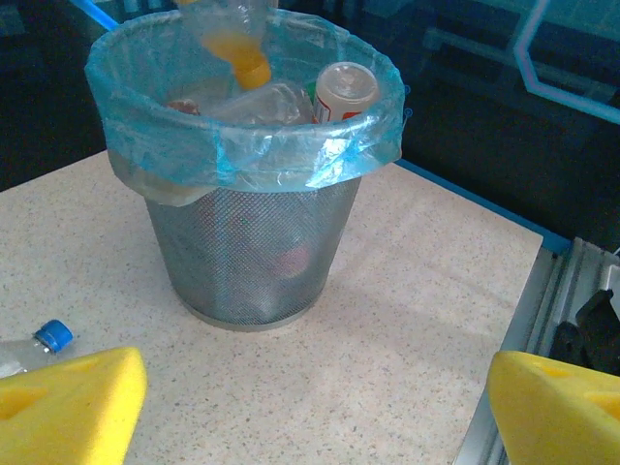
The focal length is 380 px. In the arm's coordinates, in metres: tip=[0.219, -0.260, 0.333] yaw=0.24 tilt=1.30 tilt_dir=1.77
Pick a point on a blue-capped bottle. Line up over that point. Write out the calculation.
Blue-capped bottle: pixel (39, 343)
Going straight down, the gripper lands: below the picture
Offset right in the picture ≈ -0.241 m
Offset up in the picture ≈ 0.151 m
Picture right, in the arm's axes = (cos(yaw), sin(yaw)) = (cos(0.24), sin(0.24)) = (0.971, 0.238)
Picture up, in the arm's axes = (-sin(yaw), cos(yaw)) = (-0.238, 0.971)
Move = offset right × picture right + offset up × picture up = -0.241 × (0.971, 0.238) + 0.151 × (-0.238, 0.971) = (-0.270, 0.089) m
Goal = tip + move = (0.219, -0.260) + (-0.270, 0.089) = (-0.051, -0.171) m
Length of the move = √((-0.270)² + 0.089²) = 0.284 m
Already lined up (within 0.02 m)? 0.284 ≥ 0.02, so no
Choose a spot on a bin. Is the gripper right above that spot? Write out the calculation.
Bin: pixel (257, 263)
Going straight down, the gripper lands: below the picture
Offset right in the picture ≈ -0.031 m
Offset up in the picture ≈ 0.195 m
Picture right, in the arm's axes = (cos(yaw), sin(yaw)) = (cos(0.24), sin(0.24)) = (0.971, 0.238)
Picture up, in the arm's axes = (-sin(yaw), cos(yaw)) = (-0.238, 0.971)
Move = offset right × picture right + offset up × picture up = -0.031 × (0.971, 0.238) + 0.195 × (-0.238, 0.971) = (-0.077, 0.182) m
Goal = tip + move = (0.219, -0.260) + (-0.077, 0.182) = (0.142, -0.078) m
Length of the move = √((-0.077)² + 0.182²) = 0.198 m
Lined up (within 0.02 m)? 0.198 ≥ 0.02, so no
